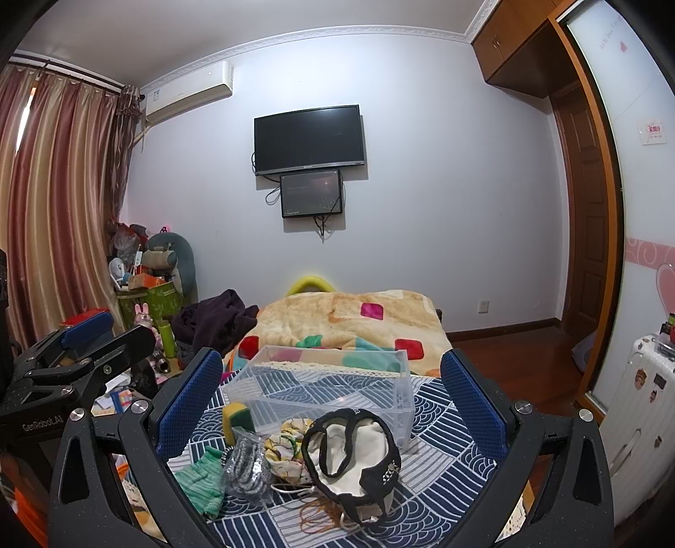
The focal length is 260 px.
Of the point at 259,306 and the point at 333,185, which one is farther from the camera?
the point at 259,306

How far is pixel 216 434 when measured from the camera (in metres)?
0.31

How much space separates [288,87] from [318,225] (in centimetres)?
106.6

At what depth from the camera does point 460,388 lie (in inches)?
3.59

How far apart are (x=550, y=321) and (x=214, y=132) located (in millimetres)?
3151

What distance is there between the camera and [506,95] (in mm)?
1311

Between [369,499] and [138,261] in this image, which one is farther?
[138,261]

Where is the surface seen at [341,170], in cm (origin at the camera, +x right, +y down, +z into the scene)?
(7.2, -71.6, 159.3)

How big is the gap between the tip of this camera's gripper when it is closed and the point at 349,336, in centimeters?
61.9

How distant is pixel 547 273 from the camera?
158.2 centimetres

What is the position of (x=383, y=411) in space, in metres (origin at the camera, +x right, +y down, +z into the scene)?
(0.062, 0.152, 0.273)

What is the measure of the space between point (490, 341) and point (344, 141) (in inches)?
69.32

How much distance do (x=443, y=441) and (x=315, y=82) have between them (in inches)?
79.77

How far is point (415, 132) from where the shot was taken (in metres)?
1.49

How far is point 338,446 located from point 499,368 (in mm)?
1573

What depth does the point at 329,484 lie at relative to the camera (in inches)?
7.91

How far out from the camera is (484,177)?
1499 millimetres

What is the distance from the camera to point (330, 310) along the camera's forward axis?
94.7cm

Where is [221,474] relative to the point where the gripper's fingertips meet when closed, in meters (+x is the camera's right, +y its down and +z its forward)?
(-0.128, 0.190, 0.093)

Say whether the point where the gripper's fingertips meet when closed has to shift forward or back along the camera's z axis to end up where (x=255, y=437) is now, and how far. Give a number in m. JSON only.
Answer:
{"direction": "forward", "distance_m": 0.140}

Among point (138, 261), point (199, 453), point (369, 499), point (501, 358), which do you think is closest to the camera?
point (369, 499)

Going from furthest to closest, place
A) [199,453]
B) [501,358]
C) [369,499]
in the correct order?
[501,358] → [199,453] → [369,499]

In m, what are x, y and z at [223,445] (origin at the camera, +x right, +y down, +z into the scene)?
(-0.149, 0.233, 0.292)

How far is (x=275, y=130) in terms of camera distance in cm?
150.7

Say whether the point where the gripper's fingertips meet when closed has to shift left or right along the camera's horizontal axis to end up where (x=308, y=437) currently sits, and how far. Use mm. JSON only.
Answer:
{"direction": "left", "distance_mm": 24}

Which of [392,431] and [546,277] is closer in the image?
[392,431]

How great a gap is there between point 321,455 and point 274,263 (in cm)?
162.1
